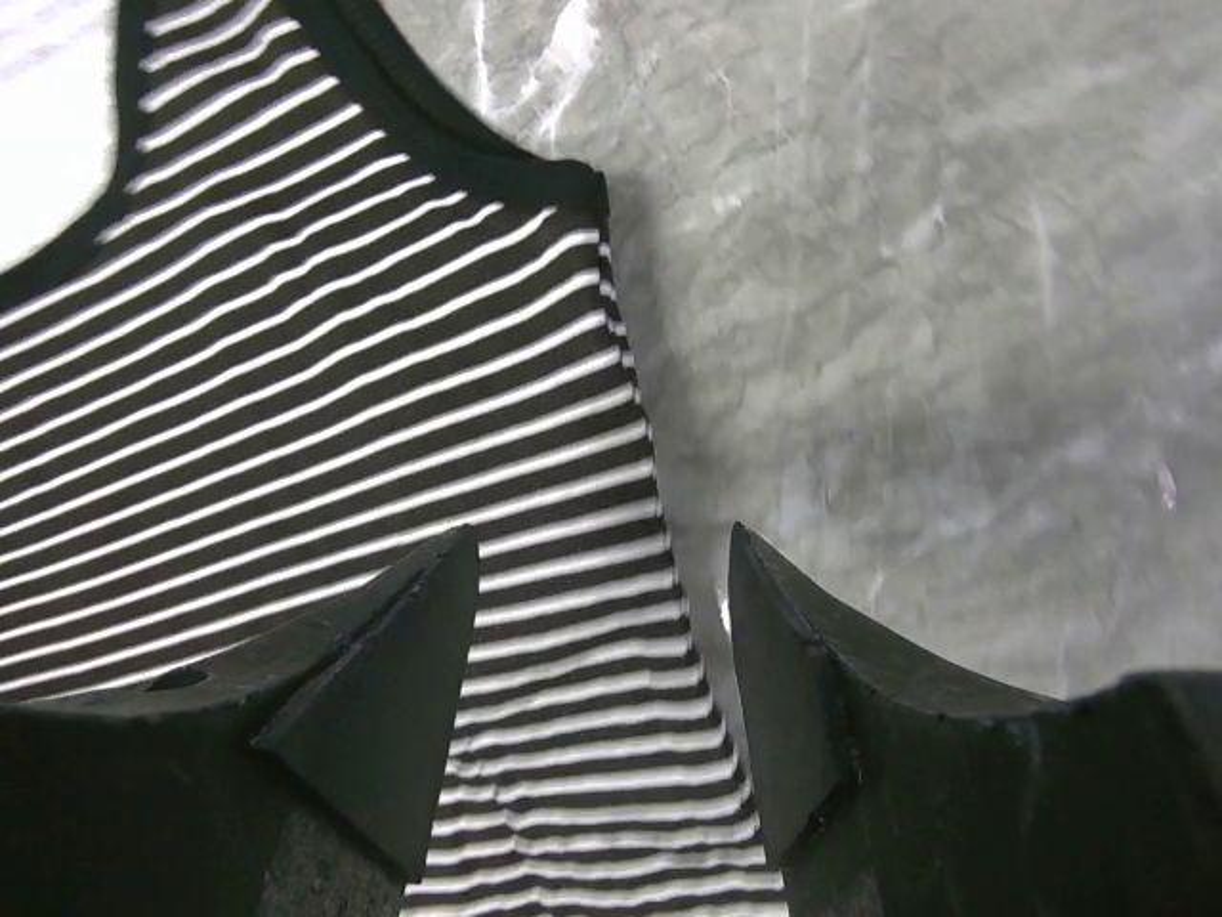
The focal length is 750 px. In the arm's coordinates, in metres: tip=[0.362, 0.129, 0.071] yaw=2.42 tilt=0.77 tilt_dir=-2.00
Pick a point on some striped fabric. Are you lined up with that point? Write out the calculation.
Striped fabric: pixel (319, 354)
Where the gripper would land if it went straight down: (670, 489)
Gap right in the picture ≈ -0.110 m
Gap up in the picture ≈ 0.037 m
Picture right, in the arm's axes = (cos(yaw), sin(yaw)) = (cos(2.42), sin(2.42)) = (-0.751, 0.661)
Picture up, in the arm's axes = (-sin(yaw), cos(yaw)) = (-0.661, -0.751)
Move = gap right · picture right + gap up · picture up = -0.110 · (-0.751, 0.661) + 0.037 · (-0.661, -0.751) = (0.058, -0.100) m
Goal = tip + move = (0.362, 0.129) + (0.058, -0.100) = (0.420, 0.029) m
Distance to move = √(0.058² + (-0.100)²) = 0.116 m
Lined up (within 0.02 m)? 0.116 ≥ 0.02, so no
